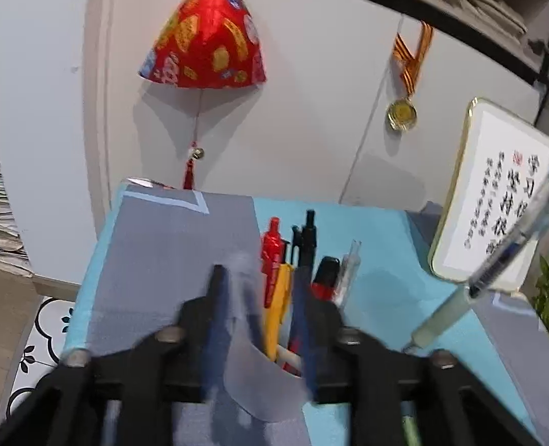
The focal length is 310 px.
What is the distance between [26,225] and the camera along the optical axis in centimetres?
57.6

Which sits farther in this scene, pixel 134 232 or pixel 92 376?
pixel 134 232

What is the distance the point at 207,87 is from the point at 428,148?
516mm

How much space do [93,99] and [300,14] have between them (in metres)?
0.405

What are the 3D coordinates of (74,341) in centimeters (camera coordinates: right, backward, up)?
(-16.0, -20.1, -10.0)

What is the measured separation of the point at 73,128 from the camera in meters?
0.457

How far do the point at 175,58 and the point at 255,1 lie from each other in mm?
186

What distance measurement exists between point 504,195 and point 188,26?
479mm

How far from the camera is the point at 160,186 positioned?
1.341 feet

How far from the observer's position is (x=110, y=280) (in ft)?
0.854

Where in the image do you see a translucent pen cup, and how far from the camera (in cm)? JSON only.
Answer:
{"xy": [257, 379], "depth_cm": 16.4}

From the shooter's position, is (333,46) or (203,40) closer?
(203,40)

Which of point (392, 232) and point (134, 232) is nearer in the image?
point (134, 232)

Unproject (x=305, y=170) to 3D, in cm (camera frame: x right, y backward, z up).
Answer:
(6.6, -65.4, 11.1)

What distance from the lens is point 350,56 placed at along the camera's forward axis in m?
0.506

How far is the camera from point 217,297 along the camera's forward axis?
0.098 metres

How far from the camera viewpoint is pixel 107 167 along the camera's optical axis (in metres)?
0.585

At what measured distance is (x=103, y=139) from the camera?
0.542 meters
